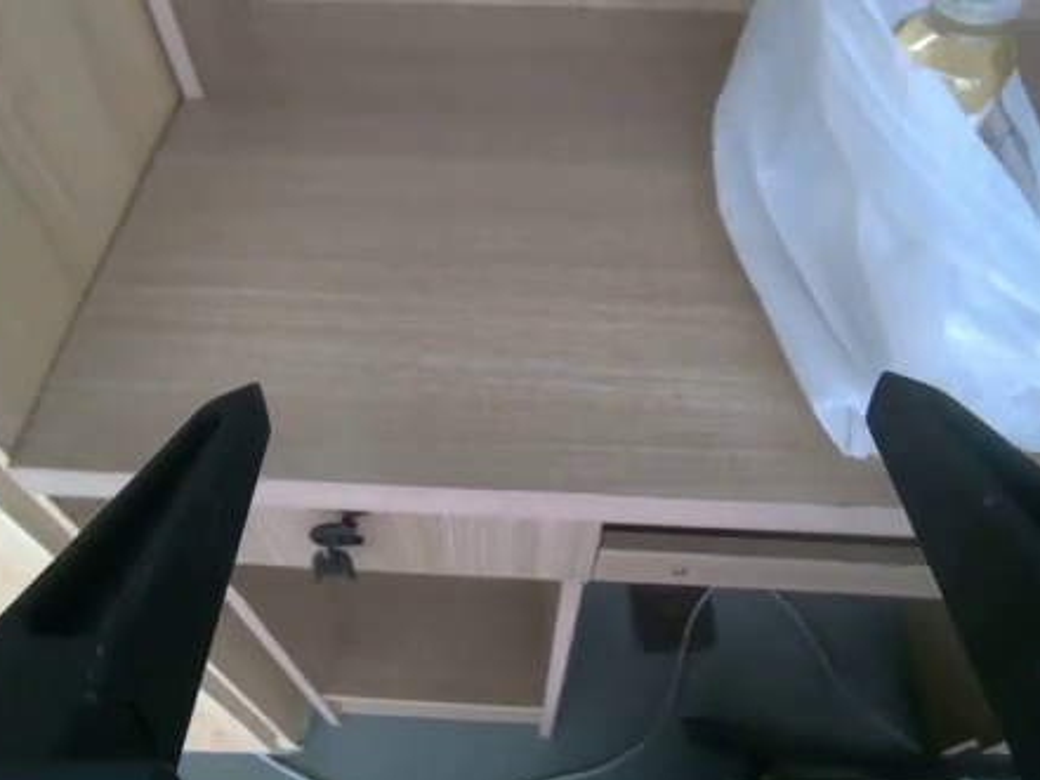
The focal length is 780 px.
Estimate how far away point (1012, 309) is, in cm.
30.7
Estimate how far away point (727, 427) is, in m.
0.40
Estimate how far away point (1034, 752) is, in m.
0.09
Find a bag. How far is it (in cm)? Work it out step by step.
Pixel: (897, 236)
Opposite edges: (758, 296), (1010, 176)
Size in the image = sqrt((1010 - 758)**2 + (296 - 176)**2) = 279 px
Real size ~ 12.8 cm
Distance from the camera = focal length * real size / size in the image = 780 * 12.8 / 279 = 35.8 cm
